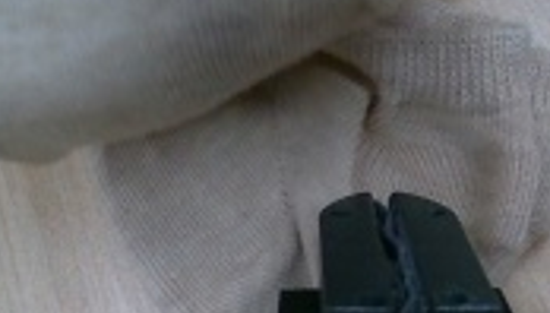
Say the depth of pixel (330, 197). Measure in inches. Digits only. 4.1
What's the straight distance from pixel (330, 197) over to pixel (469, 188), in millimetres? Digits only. 21
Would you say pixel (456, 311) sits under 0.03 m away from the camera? nope
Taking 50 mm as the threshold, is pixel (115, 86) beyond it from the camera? yep
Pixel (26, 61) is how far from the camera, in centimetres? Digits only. 8.2
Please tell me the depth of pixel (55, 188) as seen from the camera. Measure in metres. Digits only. 0.135
